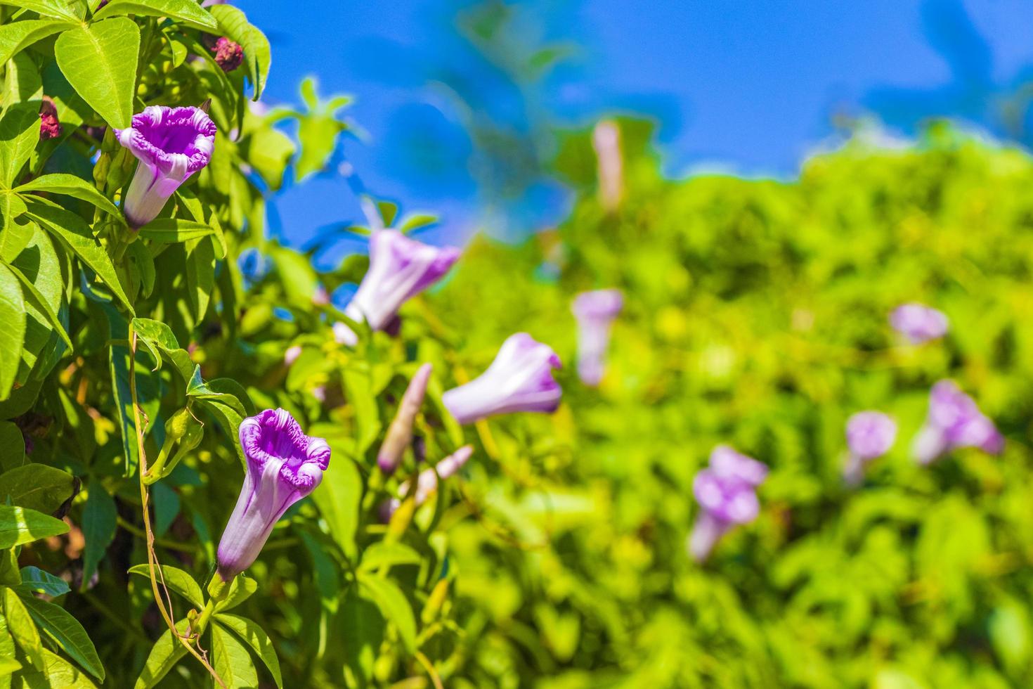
How far is it from the flower tube located at x=268, y=484 over to the green leaf located at x=79, y=243? Reply in plain English.
Answer: The flower tube located at x=268, y=484 and the green leaf located at x=79, y=243 sit about 9.8cm from each other.
What is the length of the flower tube located at x=268, y=484 at its widest or tallest, whichever is longer? Reply in plain English.
Answer: From one end to the other, the flower tube located at x=268, y=484 is roughly 5.7cm.
what is distance of the flower tube located at x=268, y=484 to the camera
Reply in plain English.
Answer: The z-distance from the camera to the flower tube located at x=268, y=484 is 47.1cm.
